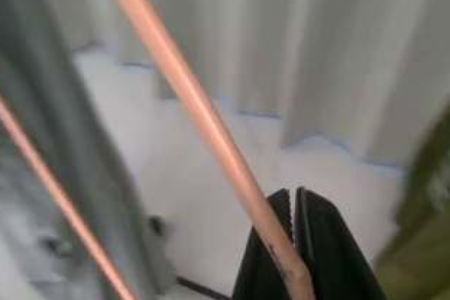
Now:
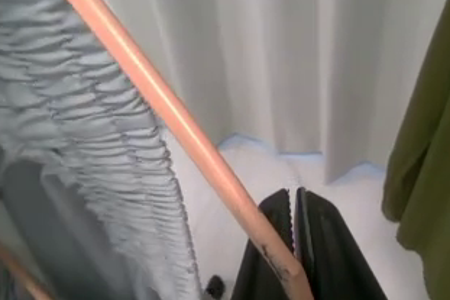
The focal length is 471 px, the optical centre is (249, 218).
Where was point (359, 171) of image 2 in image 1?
[314, 142]
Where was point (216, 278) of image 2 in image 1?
[156, 218]
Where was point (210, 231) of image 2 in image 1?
[159, 173]
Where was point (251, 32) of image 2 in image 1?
out of view
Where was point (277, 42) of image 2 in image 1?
out of view
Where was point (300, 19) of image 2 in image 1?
out of view
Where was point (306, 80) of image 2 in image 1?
[277, 43]
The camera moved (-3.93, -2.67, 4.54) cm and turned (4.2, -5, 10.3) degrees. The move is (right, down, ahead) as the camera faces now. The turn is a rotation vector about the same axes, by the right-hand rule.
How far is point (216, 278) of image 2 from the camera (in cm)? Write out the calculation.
In image 1: (156, 218)
Lens distortion: small
With the camera's turn undone = (156, 218) rotated by (-4.2, 5, -10.3) degrees = (202, 265)
Disparity in x = 202 - 216 = -14 px
Pixels from centre = 202 - 249 = -47 px
Depth = (focal length * move right - pixels from centre * move ahead) / disparity = (471 * (-3.93) - (-47) * 4.54) / (-14) = (-1851.03 - (-213.38)) / (-14) = -1637.65 / (-14) = 117.0 cm
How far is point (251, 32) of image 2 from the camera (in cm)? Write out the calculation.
In image 1: out of view, so can't triangulate
Depth ~ 115.6 cm
